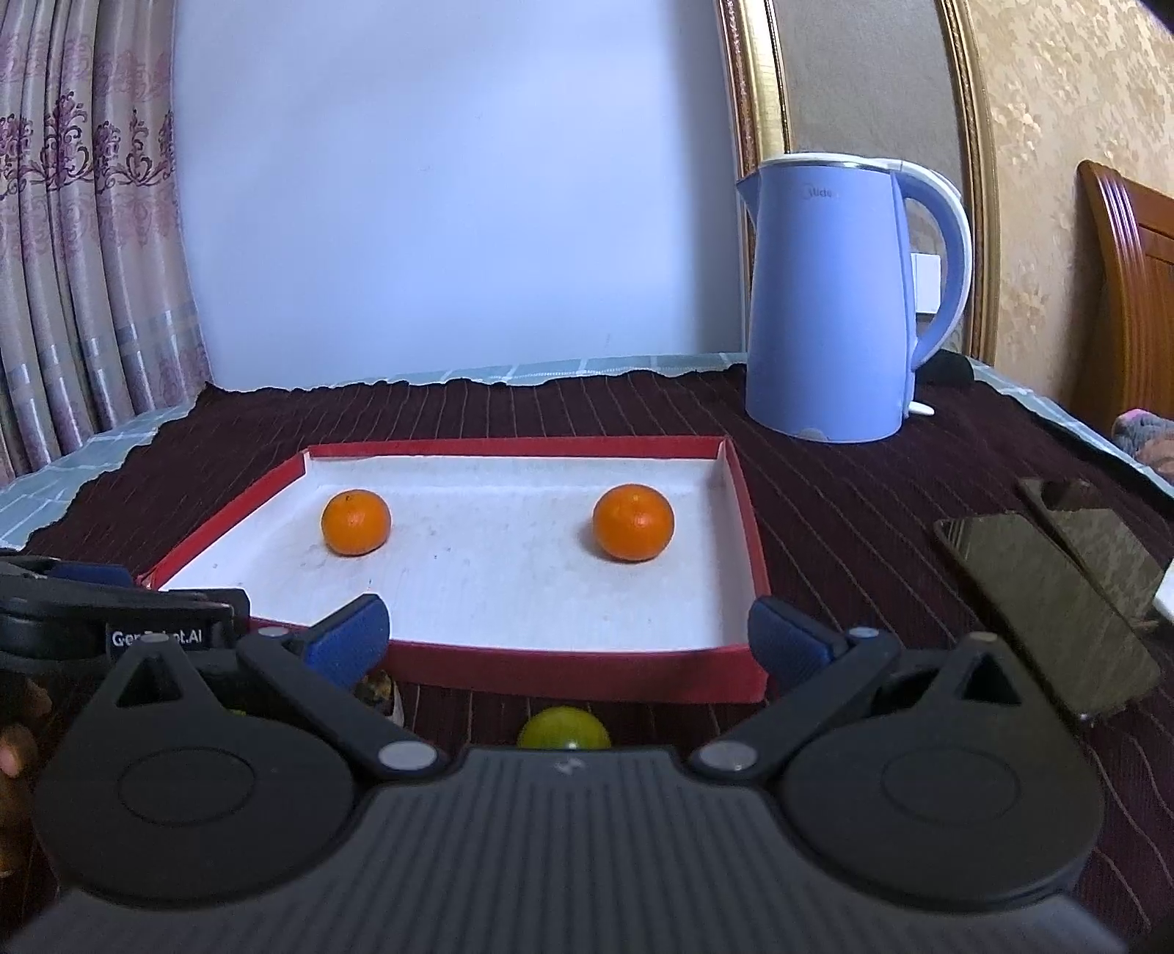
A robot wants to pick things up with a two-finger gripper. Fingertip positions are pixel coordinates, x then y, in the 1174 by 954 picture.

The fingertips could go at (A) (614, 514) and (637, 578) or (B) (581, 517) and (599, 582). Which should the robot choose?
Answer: A

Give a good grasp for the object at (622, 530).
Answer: [[602, 578], [686, 517]]

